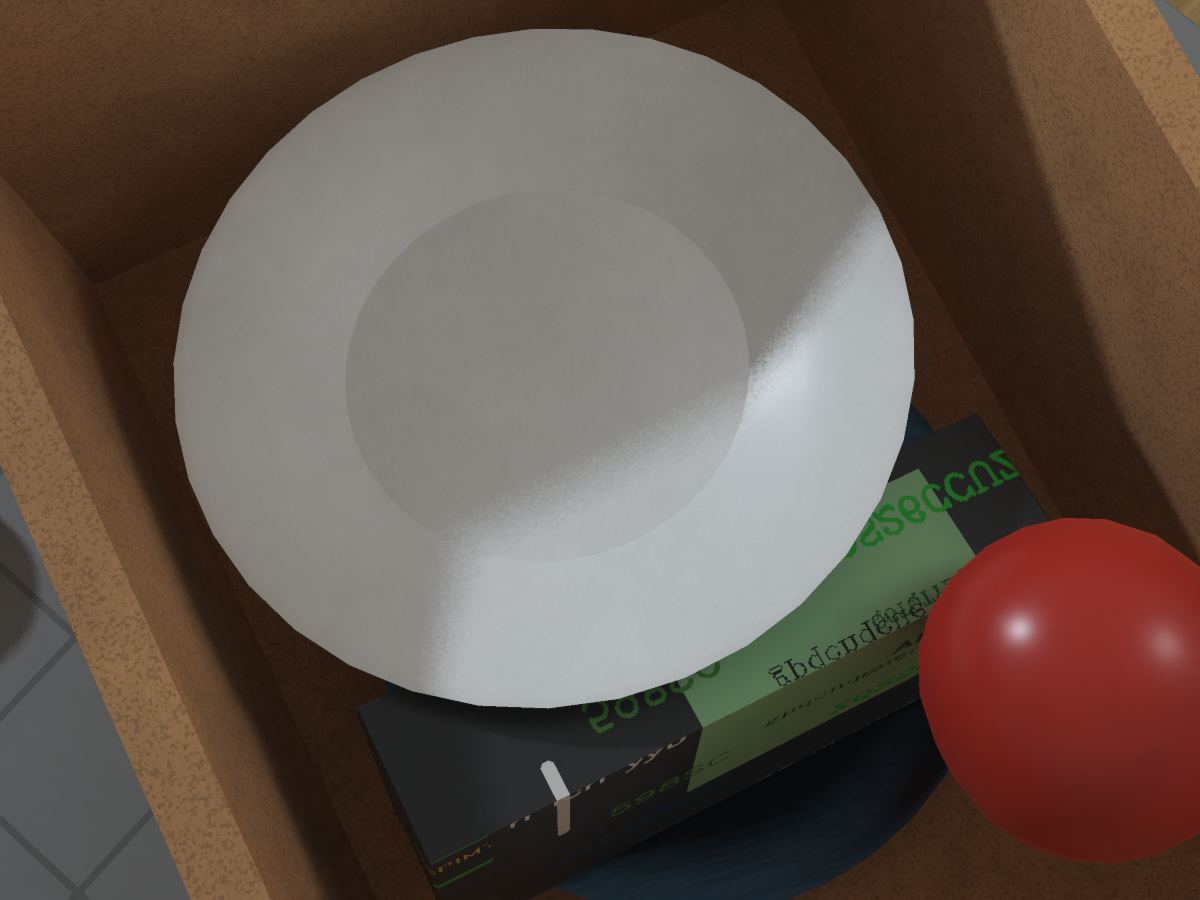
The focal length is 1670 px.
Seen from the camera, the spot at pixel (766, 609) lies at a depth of 37.4 cm.
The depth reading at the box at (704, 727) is 37.6 cm.
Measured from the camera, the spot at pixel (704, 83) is 42.5 cm away.
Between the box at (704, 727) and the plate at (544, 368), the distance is 9.9 cm.
